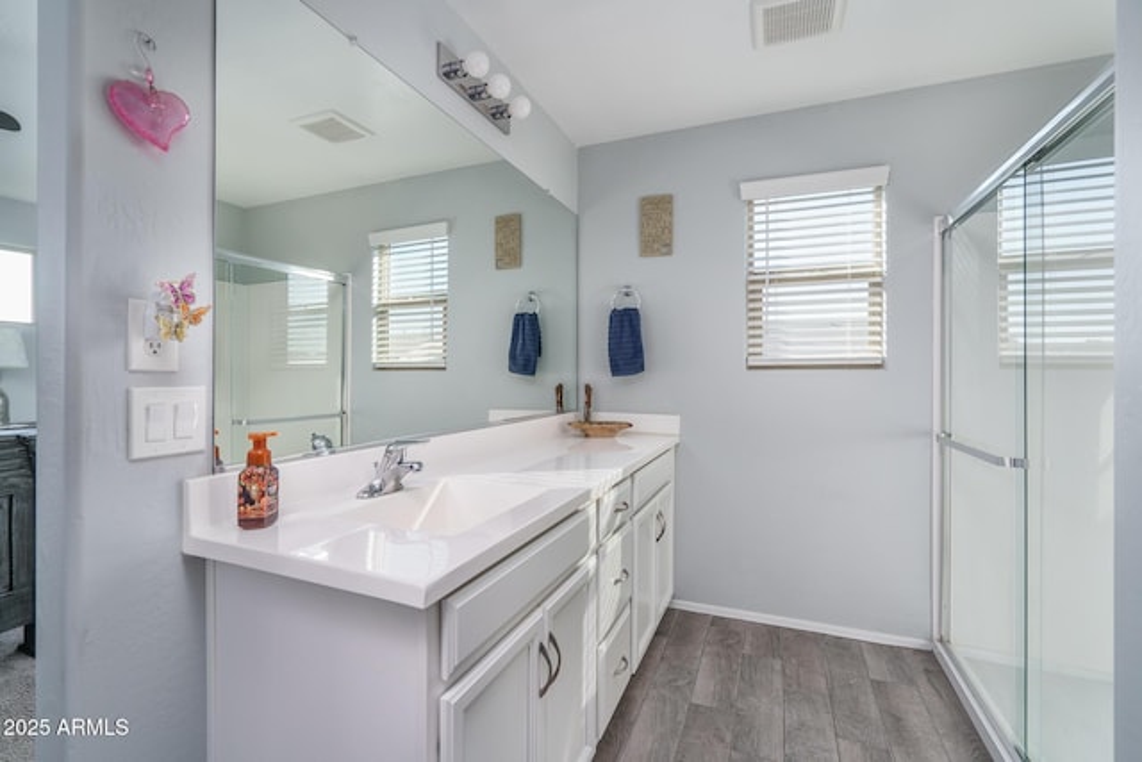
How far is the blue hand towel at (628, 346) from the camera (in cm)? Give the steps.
Opposite edges: (621, 307), (627, 376)
Actual size ≈ 34.3 cm
Size in the image = sqrt((627 - 621)^2 + (376 - 307)^2) = 69 px
Focal length ≈ 510 px
Depth = focal length * actual size / size in the image = 510 * 34.3 / 69 = 253.5 cm
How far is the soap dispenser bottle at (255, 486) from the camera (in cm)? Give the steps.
Opposite edges: (258, 431), (258, 529)
Actual size ≈ 19.0 cm
Size in the image = 529 - 431 = 98 px
Depth = focal length * actual size / size in the image = 510 * 19.0 / 98 = 98.9 cm
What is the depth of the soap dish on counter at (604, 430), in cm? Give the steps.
Opposite edges: (568, 424), (632, 424)
Actual size ≈ 30.3 cm
Size in the image = 632 - 568 = 64 px
Depth = focal length * actual size / size in the image = 510 * 30.3 / 64 = 241.5 cm
